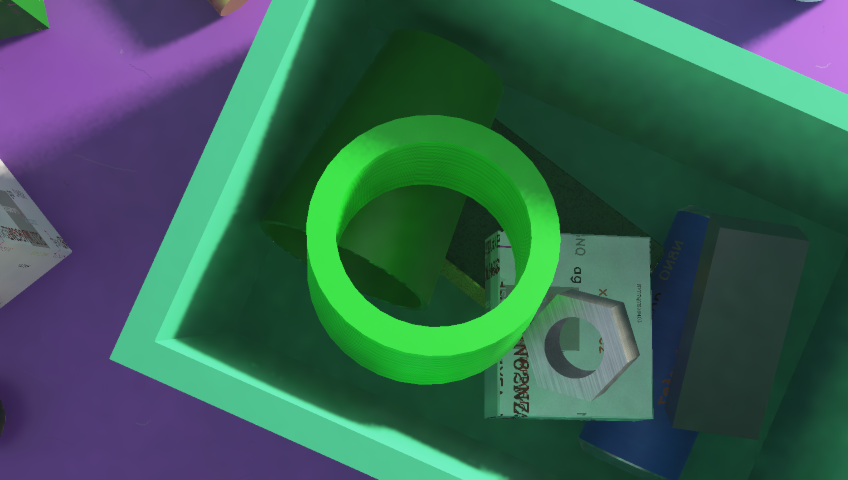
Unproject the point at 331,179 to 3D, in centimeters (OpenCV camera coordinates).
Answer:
(-3.6, -2.4, 55.3)

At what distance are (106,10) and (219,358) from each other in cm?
26.3

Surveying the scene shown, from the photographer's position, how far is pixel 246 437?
740 mm

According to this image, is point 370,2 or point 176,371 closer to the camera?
point 176,371

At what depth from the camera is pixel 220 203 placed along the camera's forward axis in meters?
0.533

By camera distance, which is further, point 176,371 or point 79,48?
point 79,48

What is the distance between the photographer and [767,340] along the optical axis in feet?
2.137

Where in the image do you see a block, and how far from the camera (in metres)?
[735, 326], 0.649 metres

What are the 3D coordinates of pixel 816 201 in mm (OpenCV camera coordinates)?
(189, -19, 686)

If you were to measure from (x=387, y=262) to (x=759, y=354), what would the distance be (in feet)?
0.600

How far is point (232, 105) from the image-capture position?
1.729 ft

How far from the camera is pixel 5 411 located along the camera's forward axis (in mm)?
741

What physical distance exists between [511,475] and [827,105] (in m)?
0.212

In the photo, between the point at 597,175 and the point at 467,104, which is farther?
the point at 597,175

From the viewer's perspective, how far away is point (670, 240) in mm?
708

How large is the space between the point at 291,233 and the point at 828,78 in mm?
300

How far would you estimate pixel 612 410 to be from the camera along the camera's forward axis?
24.83 inches

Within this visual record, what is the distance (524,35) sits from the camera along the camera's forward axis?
60.7 centimetres
